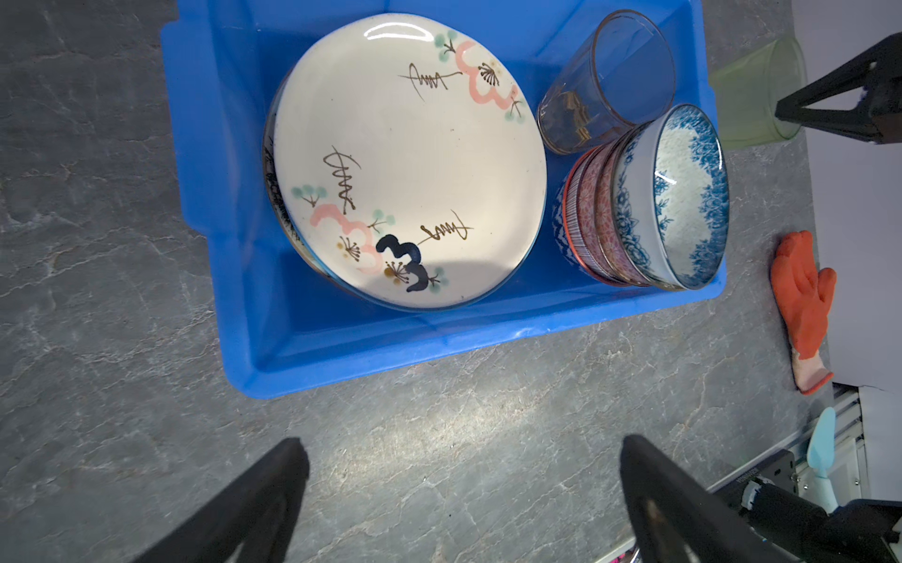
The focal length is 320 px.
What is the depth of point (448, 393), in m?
0.29
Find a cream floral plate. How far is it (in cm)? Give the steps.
Location: (408, 153)
Endpoints: (281, 198), (536, 127)
Span in pixels = √((536 - 281)² + (198 - 127)²) = 265 px
Physical span ≈ 19.9 cm
Distance = focal length · physical span / span in pixels = 320 · 19.9 / 265 = 24.0 cm
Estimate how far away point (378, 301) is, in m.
0.22
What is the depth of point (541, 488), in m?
0.32
